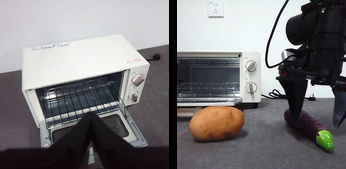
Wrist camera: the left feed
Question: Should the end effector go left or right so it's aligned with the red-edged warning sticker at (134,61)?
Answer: right

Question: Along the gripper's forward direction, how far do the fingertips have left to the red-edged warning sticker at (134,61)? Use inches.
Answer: 14.1

